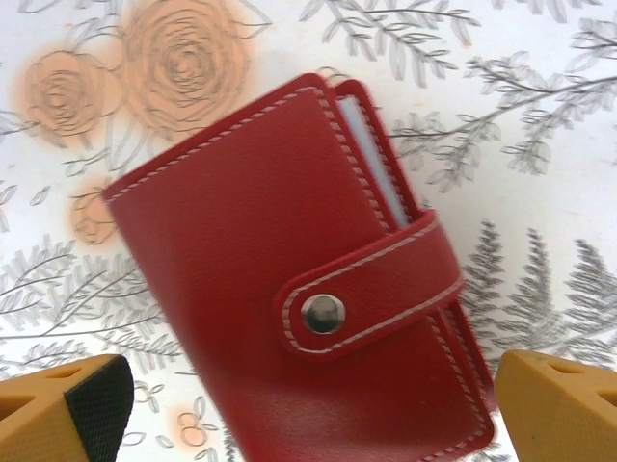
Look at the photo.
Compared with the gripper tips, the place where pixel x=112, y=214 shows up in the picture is higher.
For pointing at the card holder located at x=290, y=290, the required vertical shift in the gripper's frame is up.
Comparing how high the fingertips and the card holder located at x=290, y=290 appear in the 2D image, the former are lower.
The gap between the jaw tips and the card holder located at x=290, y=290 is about 22 millimeters.
